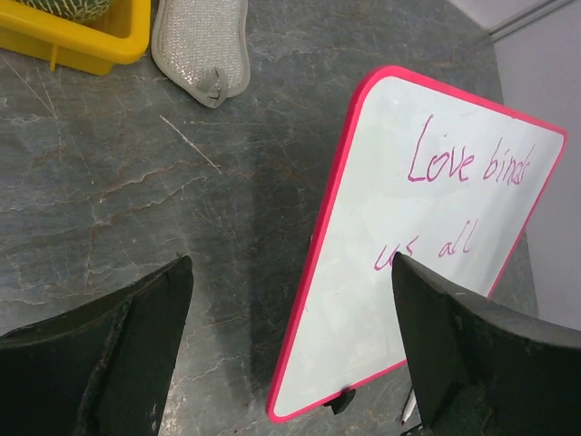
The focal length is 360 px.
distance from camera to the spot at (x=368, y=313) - 295 mm
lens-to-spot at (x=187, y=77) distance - 302 mm
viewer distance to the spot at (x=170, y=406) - 262 mm
